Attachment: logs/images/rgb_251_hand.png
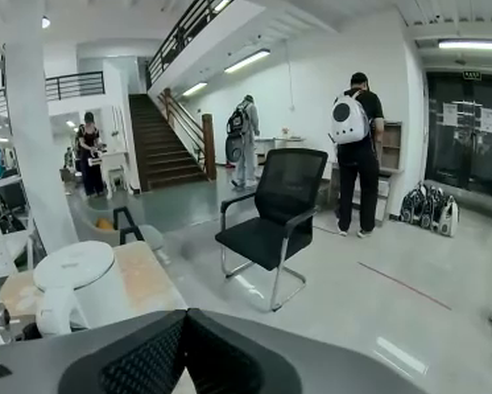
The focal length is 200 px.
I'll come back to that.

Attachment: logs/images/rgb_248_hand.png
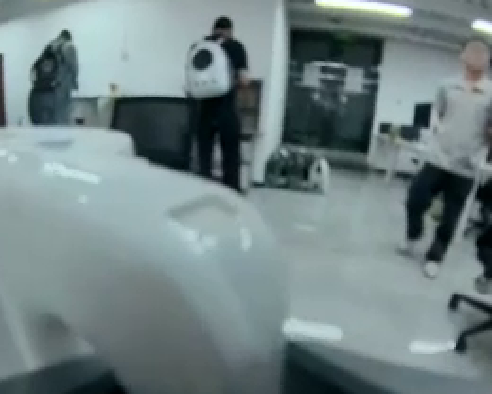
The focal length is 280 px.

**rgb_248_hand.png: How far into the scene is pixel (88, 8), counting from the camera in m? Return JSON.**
{"result_m": 3.12}

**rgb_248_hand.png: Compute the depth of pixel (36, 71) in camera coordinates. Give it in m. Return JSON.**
{"result_m": 2.19}

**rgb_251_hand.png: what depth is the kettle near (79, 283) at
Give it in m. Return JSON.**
{"result_m": 0.18}

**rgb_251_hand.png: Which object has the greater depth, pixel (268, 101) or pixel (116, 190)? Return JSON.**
{"result": "pixel (268, 101)"}

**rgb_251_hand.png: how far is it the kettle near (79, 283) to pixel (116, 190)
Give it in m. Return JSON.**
{"result_m": 3.69}

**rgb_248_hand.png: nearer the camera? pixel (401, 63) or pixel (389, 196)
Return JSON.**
{"result": "pixel (389, 196)"}

